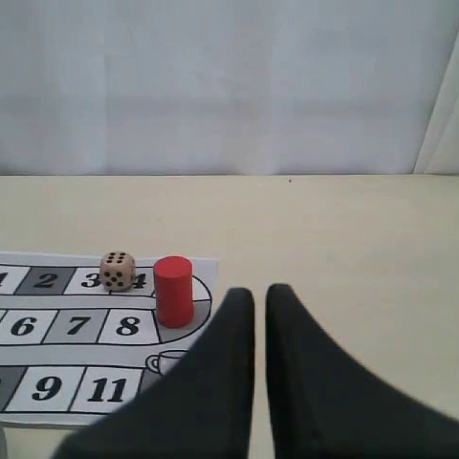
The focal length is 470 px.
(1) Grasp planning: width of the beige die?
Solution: 3 cm.
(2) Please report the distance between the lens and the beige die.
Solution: 46 cm.
